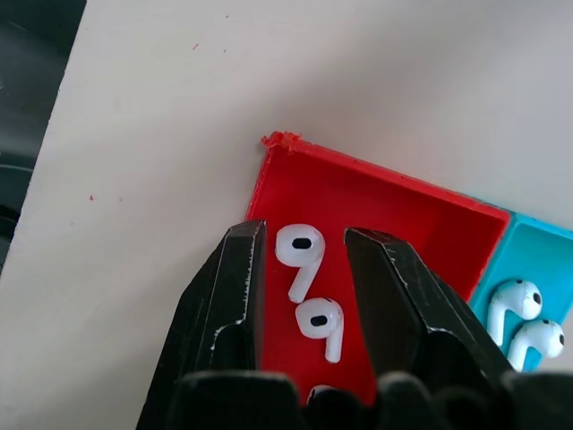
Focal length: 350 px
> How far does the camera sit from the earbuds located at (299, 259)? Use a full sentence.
The earbuds located at (299, 259) are at a depth of 12.1 centimeters.
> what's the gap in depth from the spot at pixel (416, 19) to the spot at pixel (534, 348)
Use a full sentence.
Along the optical axis, the spot at pixel (534, 348) is offset behind the spot at pixel (416, 19) by 3.1 centimeters.
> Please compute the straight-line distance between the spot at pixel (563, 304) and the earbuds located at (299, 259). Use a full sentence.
Going straight from the spot at pixel (563, 304) to the earbuds located at (299, 259) covers 11.4 centimeters.
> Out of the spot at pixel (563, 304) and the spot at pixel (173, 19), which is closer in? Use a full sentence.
In the comparison between the spot at pixel (563, 304) and the spot at pixel (173, 19), the closer to the camera is the spot at pixel (173, 19).
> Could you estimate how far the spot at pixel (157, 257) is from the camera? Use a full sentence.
The depth at the spot at pixel (157, 257) is 12.7 centimeters.
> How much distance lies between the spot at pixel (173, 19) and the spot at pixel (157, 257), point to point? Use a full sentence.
The 3D distance between the spot at pixel (173, 19) and the spot at pixel (157, 257) comes to 7.9 centimeters.
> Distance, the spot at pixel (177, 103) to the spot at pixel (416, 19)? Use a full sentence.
Taking depth into account, the spot at pixel (177, 103) and the spot at pixel (416, 19) are 8.3 centimeters apart.
